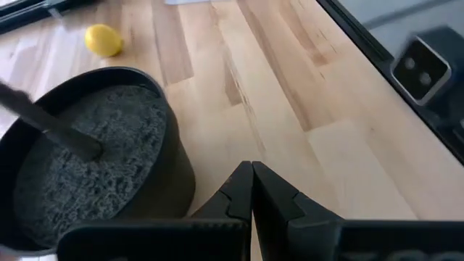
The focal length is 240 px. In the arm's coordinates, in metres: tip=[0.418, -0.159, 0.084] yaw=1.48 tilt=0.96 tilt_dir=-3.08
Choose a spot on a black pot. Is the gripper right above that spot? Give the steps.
Black pot: pixel (162, 199)
Going straight down, the gripper lands at: (271, 220)
Gap right in the picture ≈ -0.058 m
Gap up in the picture ≈ -0.001 m
Picture right, in the arm's axes = (cos(yaw), sin(yaw)) = (cos(1.48), sin(1.48)) = (0.091, 0.996)
Picture up, in the arm's axes = (-sin(yaw), cos(yaw)) = (-0.996, 0.091)
Move = gap right × picture right + gap up × picture up = -0.058 × (0.091, 0.996) + (-0.001) × (-0.996, 0.091) = (-0.004, -0.058) m
Target = tip + move = (0.418, -0.159) + (-0.004, -0.058) = (0.414, -0.217) m
Distance to move = √((-0.004)² + (-0.058)²) = 0.058 m
Lined up (within 0.02 m)? 0.058 ≥ 0.02, so no
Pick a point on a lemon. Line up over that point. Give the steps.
Lemon: pixel (104, 39)
Going straight down, the gripper lands at: (271, 220)
Gap right in the picture ≈ -0.204 m
Gap up in the picture ≈ 0.240 m
Picture right, in the arm's axes = (cos(yaw), sin(yaw)) = (cos(1.48), sin(1.48)) = (0.091, 0.996)
Picture up, in the arm's axes = (-sin(yaw), cos(yaw)) = (-0.996, 0.091)
Move = gap right × picture right + gap up × picture up = -0.204 × (0.091, 0.996) + 0.240 × (-0.996, 0.091) = (-0.258, -0.181) m
Target = tip + move = (0.418, -0.159) + (-0.258, -0.181) = (0.160, -0.340) m
Distance to move = √((-0.258)² + (-0.181)²) = 0.315 m
Already lined up (within 0.02 m)? 0.315 ≥ 0.02, so no
